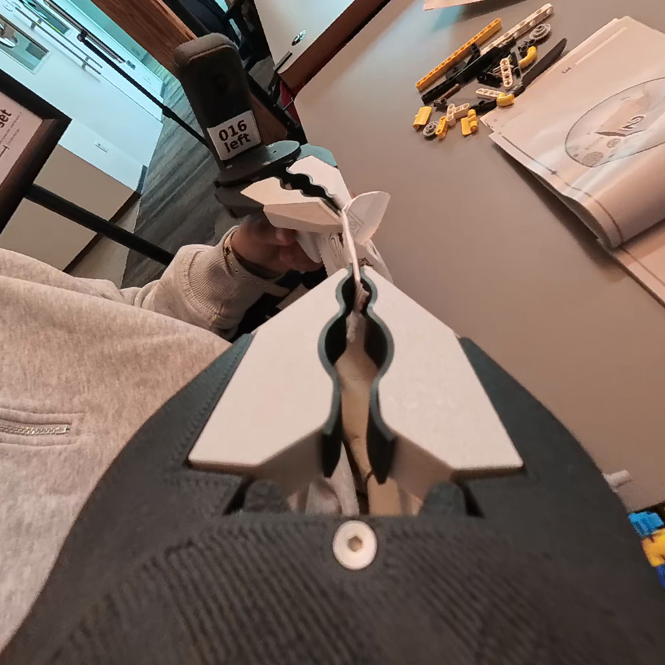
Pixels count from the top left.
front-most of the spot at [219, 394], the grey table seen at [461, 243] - The spot at [219, 394]
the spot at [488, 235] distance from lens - 0.27 metres
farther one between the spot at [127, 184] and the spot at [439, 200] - The spot at [127, 184]
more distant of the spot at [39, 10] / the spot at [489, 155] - The spot at [39, 10]
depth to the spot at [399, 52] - 0.45 metres
